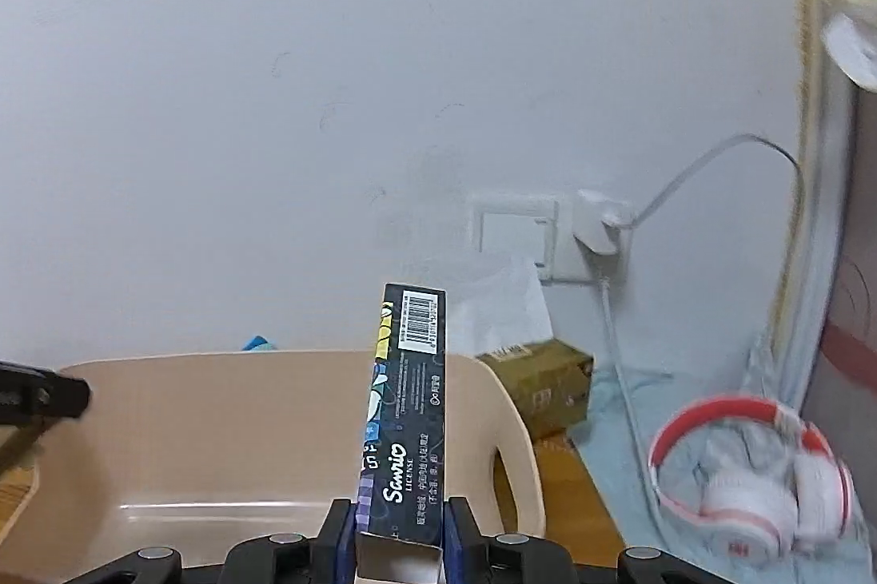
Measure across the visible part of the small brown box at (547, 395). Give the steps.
True size ≈ 7.9 cm
Edges: (531, 344), (559, 431)
Size in pixels = sqrt((559 - 531)^2 + (431 - 344)^2) = 91 px
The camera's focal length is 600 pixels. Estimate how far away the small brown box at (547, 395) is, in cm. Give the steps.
Depth = focal length * true size / size in pixels = 600 * 7.9 / 91 = 52.1 cm
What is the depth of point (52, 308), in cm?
64.6
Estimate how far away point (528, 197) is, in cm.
57.7
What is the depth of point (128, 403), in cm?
40.3
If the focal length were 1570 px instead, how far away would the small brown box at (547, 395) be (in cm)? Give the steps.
Depth = focal length * true size / size in pixels = 1570 * 7.9 / 91 = 136.3 cm
